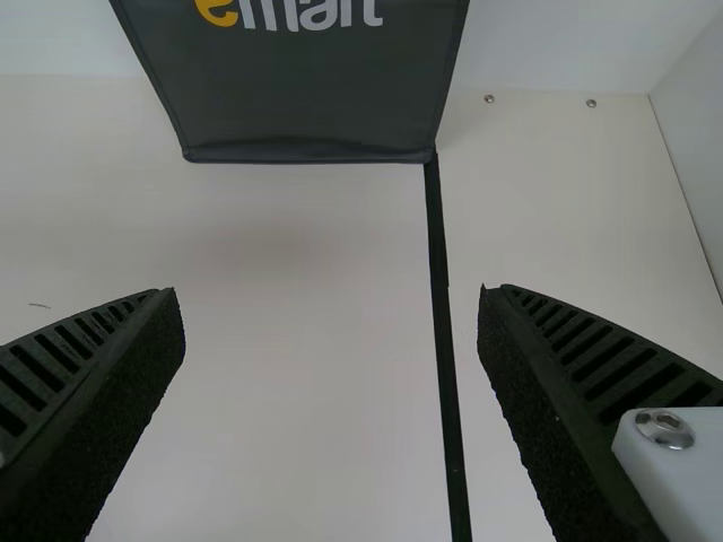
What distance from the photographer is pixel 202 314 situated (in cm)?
44.6

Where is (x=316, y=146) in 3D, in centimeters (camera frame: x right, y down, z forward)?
(-5.2, -14.2, 50.6)

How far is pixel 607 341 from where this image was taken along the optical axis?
3.34 inches

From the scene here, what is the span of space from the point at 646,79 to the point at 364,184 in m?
0.412

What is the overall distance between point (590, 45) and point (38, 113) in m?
0.686

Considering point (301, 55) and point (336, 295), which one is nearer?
point (301, 55)

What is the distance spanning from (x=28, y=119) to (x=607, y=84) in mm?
745

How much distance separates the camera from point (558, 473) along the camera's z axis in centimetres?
7.3

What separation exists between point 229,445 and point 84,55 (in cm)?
50.8

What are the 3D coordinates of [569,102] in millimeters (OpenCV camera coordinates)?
(280, -228, 595)

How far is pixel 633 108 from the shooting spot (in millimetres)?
596

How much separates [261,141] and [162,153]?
129 millimetres

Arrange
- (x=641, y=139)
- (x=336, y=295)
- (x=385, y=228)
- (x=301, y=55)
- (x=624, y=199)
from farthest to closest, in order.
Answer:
(x=641, y=139) → (x=624, y=199) → (x=385, y=228) → (x=336, y=295) → (x=301, y=55)

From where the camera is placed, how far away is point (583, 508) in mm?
65

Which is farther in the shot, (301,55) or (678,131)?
(678,131)

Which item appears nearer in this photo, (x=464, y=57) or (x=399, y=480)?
(x=399, y=480)

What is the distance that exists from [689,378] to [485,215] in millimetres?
453

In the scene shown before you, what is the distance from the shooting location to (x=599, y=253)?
498mm

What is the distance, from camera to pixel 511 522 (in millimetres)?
380

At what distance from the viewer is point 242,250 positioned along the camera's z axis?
1.569 ft

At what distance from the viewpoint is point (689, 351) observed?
1.497 feet

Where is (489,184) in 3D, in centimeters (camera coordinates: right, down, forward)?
(15.2, -10.3, 52.9)

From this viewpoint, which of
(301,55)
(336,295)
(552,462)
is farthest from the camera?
(336,295)
